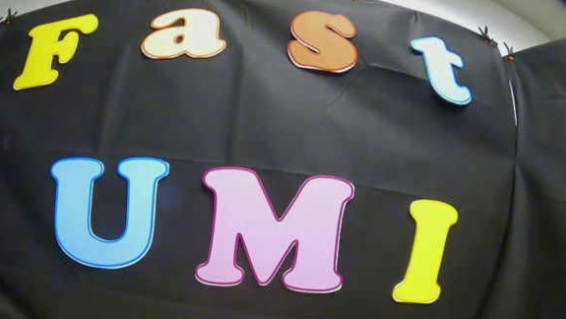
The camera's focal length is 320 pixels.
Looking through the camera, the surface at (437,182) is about 0.822 m away.
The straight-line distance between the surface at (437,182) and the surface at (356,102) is 0.320 m.
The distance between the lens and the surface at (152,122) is 0.774 m.
